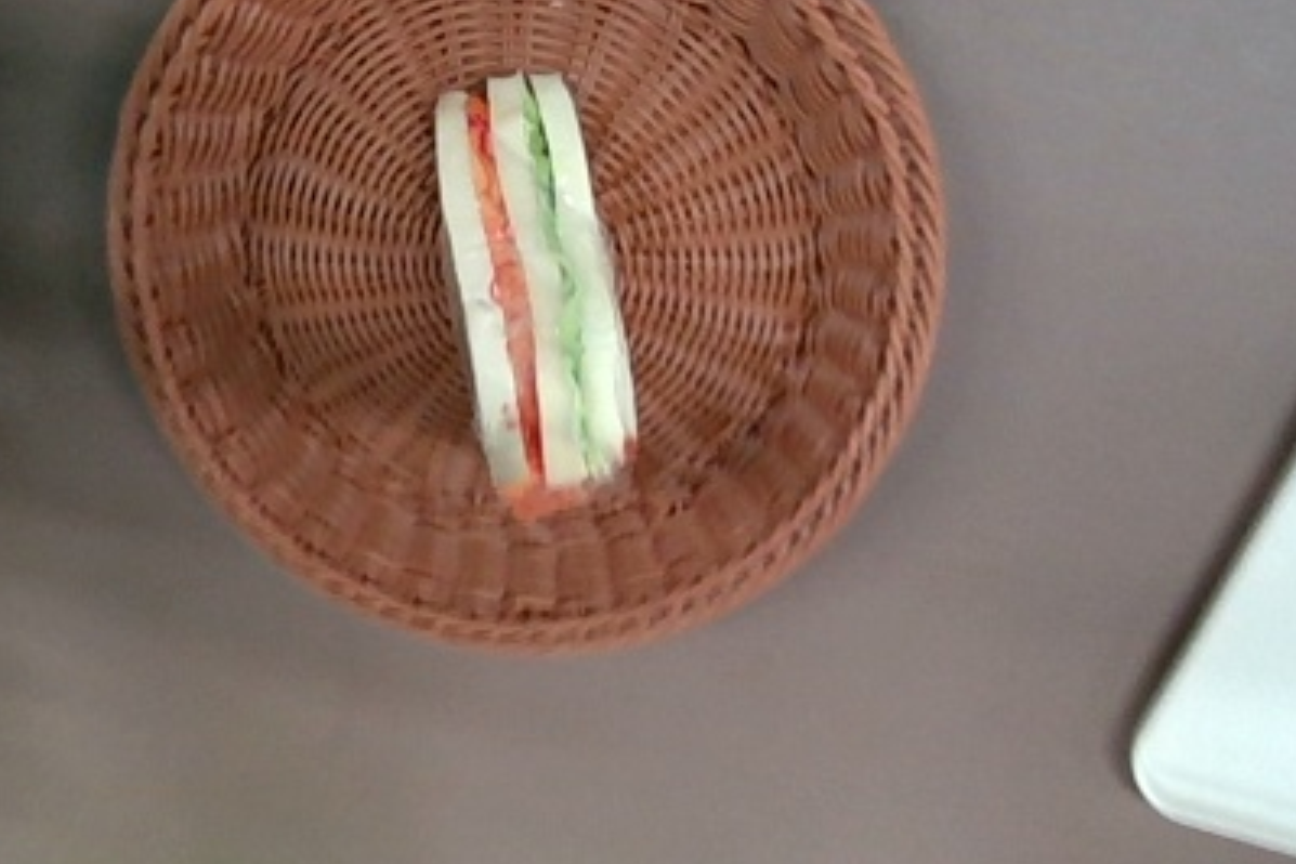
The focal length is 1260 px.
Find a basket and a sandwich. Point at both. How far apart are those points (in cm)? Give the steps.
Basket: pixel (800, 86), depth ≈ 43.1 cm
Sandwich: pixel (537, 280), depth ≈ 40.6 cm
Difference in the image plane ≈ 11.5 cm
Depth difference = 43.1 − 40.6 = 2.5 cm
Straight-line distance = √(difference in the image plane² + depth difference²) = √(11.5² + 2.5²) = 11.8 cm
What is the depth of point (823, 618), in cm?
54.2
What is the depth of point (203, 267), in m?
0.478
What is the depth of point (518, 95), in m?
0.429
